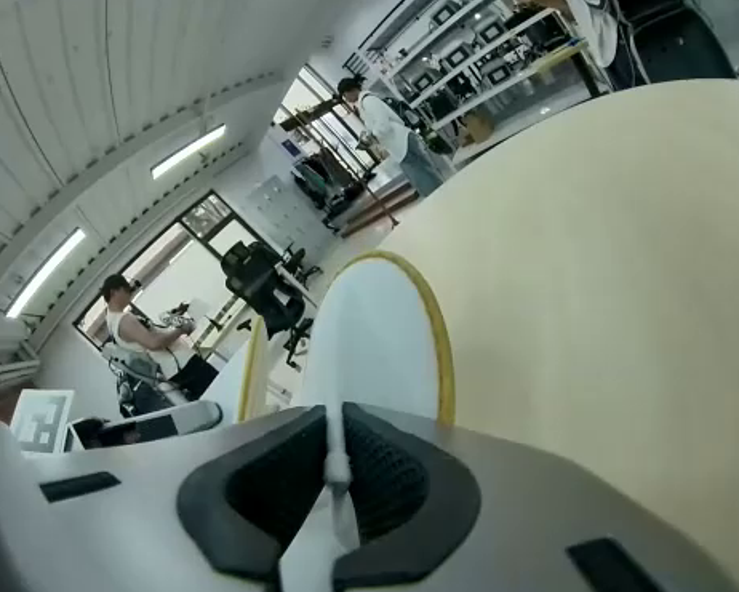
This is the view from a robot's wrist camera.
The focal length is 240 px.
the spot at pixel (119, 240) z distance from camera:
247 centimeters
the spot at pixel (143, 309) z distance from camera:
297 centimeters
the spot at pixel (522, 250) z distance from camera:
32 centimeters
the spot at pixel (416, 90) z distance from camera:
227 centimeters
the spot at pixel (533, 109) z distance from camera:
191 centimeters
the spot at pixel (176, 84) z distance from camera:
142 centimeters
